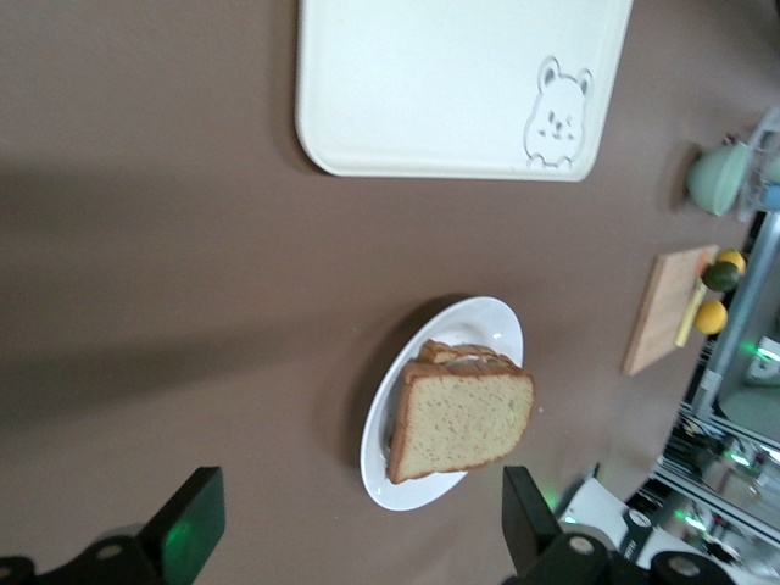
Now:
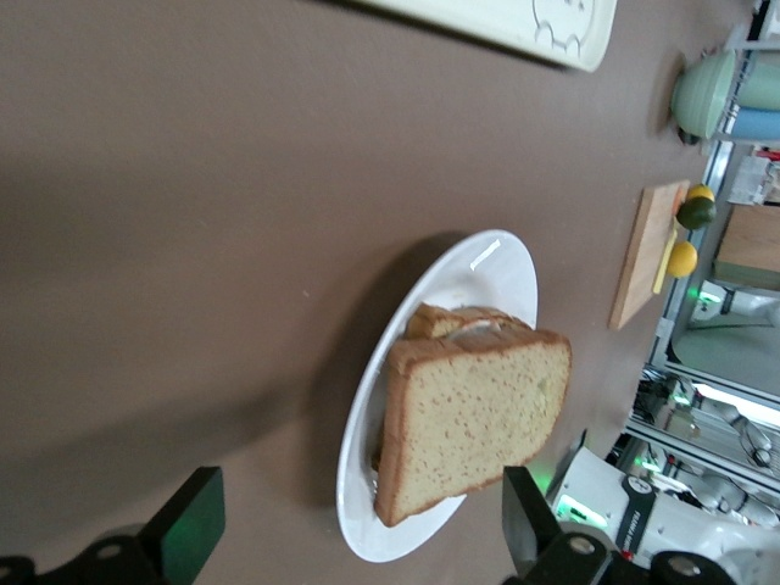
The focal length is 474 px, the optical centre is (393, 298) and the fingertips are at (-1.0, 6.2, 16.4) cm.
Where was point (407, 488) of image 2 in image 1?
[408, 459]
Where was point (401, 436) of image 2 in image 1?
[405, 423]
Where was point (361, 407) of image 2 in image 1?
[379, 403]
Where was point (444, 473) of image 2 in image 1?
[434, 454]
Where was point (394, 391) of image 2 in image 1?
[403, 394]
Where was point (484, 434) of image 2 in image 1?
[464, 432]
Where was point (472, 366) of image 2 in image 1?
[456, 384]
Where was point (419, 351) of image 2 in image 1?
[420, 370]
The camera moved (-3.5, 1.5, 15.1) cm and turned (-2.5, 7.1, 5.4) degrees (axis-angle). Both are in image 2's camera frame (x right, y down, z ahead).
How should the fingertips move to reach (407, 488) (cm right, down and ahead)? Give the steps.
In image 1: (408, 459)
Lens distortion: small
With the camera's turn undone = (408, 459) rotated by (2.5, -7.1, -5.4) degrees = (363, 437)
Parallax in y = 437 - 488 = -51 px
Pixels from centre = 437 - 298 = 139 px
Depth = (focal length * move down - pixels from centre * move ahead) / parallax = (474 * 1.5 - 139 * 15.1) / (-51) = (711 - 2098.9) / (-51) = -1387.9 / (-51) = 27.2 cm
Right of the camera = (x - centre x) * depth / focal length = (407 - 393) * 27.2 / 474 = 0.8 cm
Down from the camera = (y - centre y) * depth / focal length = (488 - 298) * 27.2 / 474 = 10.9 cm
From the fingertips = (right, down, depth) - fingertips = (0.8, 10.9, 27.2) - (-1.0, 6.2, 16.4) = (1.8, 4.7, 10.8) cm
Would closing now pinch that exact spot? no
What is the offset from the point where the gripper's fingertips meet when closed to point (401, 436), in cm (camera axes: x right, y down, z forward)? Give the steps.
In image 1: (405, 423)
Lens distortion: small
With the camera's turn undone = (405, 423) rotated by (2.5, -7.1, -5.4) degrees = (357, 403)
Parallax in x = 357 - 401 = -44 px
Pixels from centre = 357 - 393 = -36 px
Depth = (focal length * move right - pixels from centre * move ahead) / parallax = (474 * (-3.5) - (-36) * 15.1) / (-44) = (-1659 - (-543.6)) / (-44) = -1115.4 / (-44) = 25.4 cm
Right of the camera = (x - centre x) * depth / focal length = (401 - 393) * 25.4 / 474 = 0.4 cm
Down from the camera = (y - centre y) * depth / focal length = (436 - 298) * 25.4 / 474 = 7.4 cm
From the fingertips = (right, down, depth) - fingertips = (0.4, 7.4, 25.4) - (-1.0, 6.2, 16.4) = (1.4, 1.2, 9.0) cm
Would closing now pinch that exact spot? no
